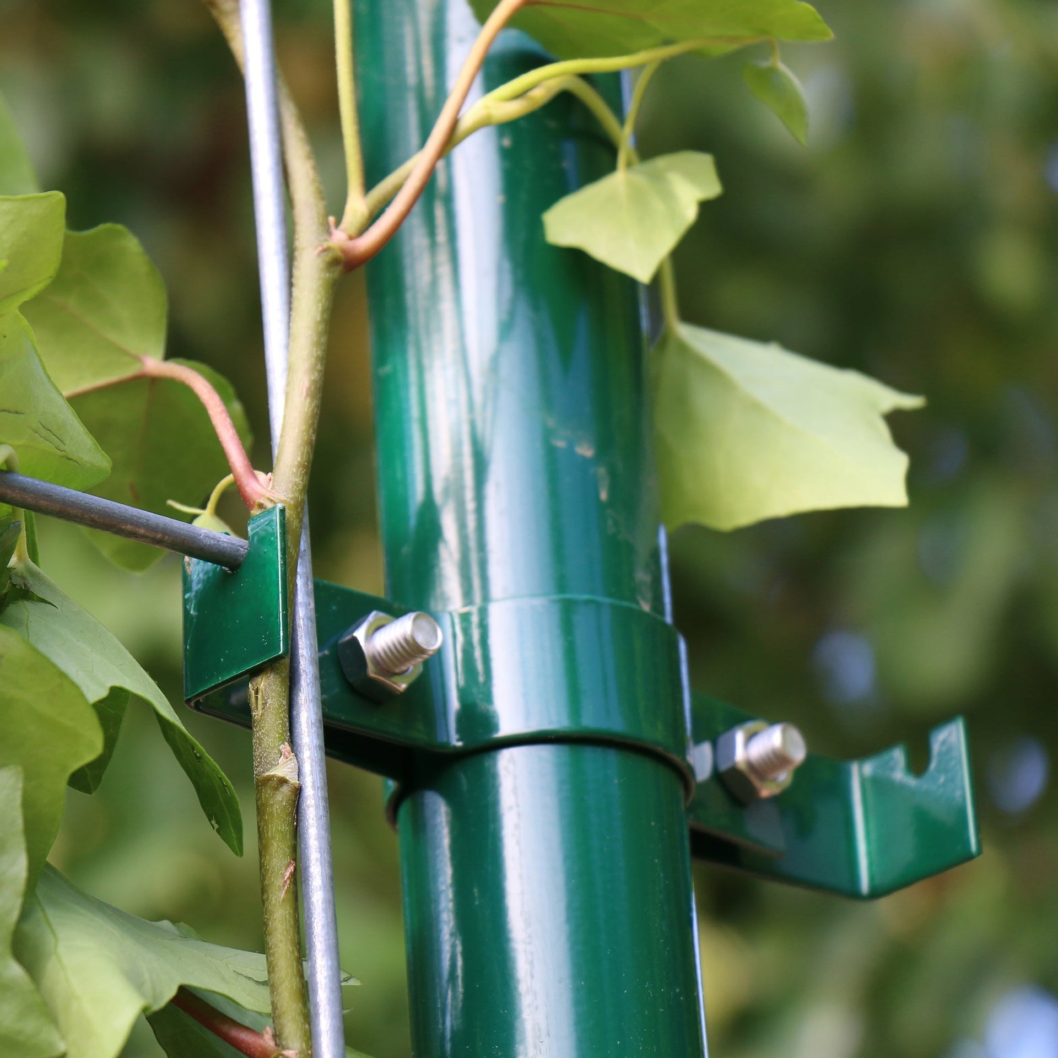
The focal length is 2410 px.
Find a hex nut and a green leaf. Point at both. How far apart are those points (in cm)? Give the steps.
Hex nut: at (744, 767), depth ≈ 41.1 cm
Green leaf: at (768, 432), depth ≈ 42.7 cm
Difference across the image ≈ 5.8 cm
Depth difference = 42.7 − 41.1 = 1.6 cm
Total distance = √(difference across the image² + depth difference²) = √(5.8² + 1.6²) = 6.0 cm
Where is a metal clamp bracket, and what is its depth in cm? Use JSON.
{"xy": [584, 705], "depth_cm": 36.4}
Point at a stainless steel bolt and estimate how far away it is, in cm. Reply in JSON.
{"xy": [387, 652], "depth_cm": 35.4}
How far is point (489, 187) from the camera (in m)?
0.407
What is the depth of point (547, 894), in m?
0.356
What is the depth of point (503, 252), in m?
0.401
